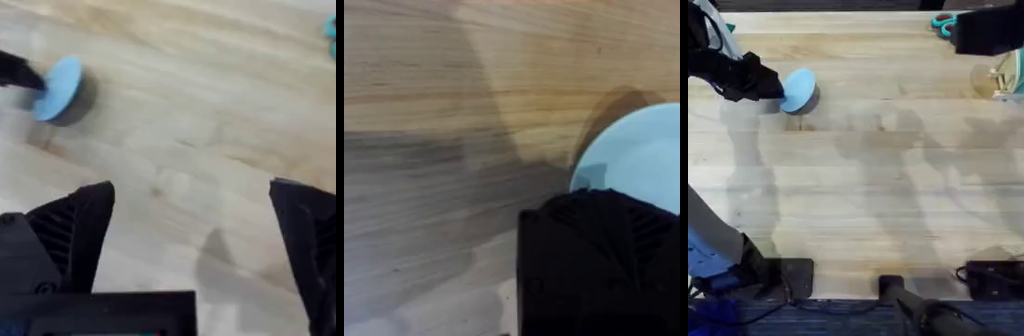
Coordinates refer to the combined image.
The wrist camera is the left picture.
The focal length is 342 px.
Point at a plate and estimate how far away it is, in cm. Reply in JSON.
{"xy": [60, 87], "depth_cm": 53.9}
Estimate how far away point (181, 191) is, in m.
0.486
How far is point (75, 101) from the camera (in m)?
0.556
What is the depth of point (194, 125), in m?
0.511
